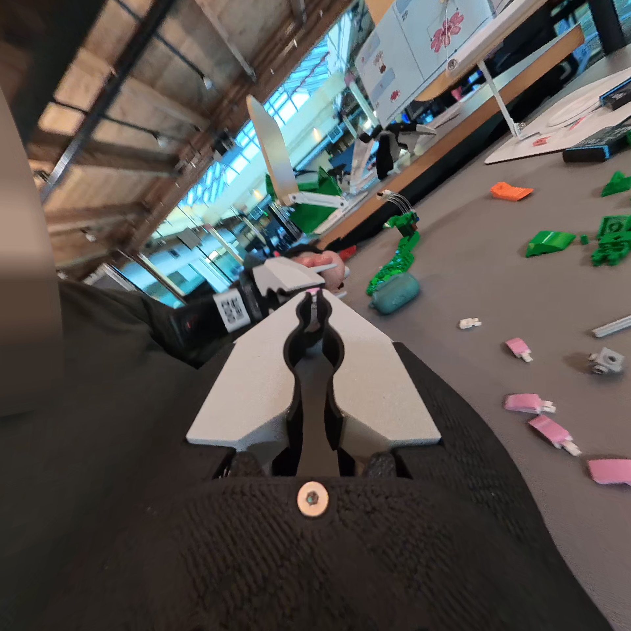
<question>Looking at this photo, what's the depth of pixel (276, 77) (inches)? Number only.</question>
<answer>196.1</answer>
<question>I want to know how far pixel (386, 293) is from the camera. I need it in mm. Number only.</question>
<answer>315</answer>
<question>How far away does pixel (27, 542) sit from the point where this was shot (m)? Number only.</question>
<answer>0.170</answer>
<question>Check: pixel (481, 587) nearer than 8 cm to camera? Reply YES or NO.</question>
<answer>YES.</answer>
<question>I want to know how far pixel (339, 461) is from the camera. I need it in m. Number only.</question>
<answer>0.207</answer>
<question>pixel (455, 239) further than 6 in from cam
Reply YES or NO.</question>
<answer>YES.</answer>
